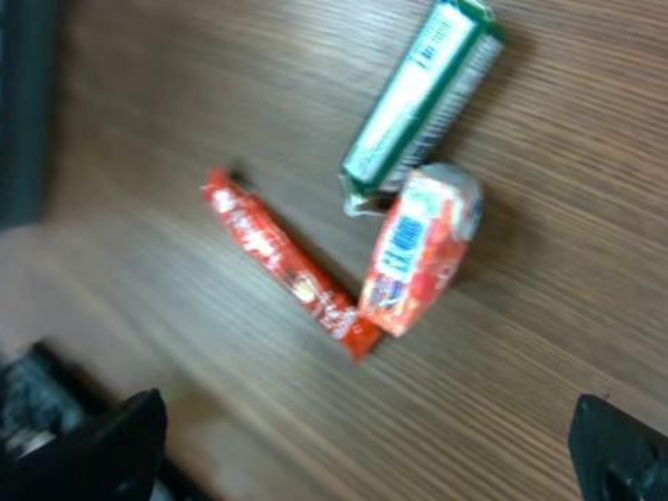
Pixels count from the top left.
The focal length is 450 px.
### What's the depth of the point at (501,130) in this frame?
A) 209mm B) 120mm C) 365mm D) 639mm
A) 209mm

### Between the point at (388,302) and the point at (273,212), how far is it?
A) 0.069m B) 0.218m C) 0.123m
C) 0.123m

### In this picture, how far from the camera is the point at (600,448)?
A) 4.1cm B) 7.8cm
B) 7.8cm

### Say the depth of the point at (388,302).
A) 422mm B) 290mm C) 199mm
C) 199mm

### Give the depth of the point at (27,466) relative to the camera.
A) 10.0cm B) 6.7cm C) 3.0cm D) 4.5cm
B) 6.7cm

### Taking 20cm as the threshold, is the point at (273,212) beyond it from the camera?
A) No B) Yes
B) Yes

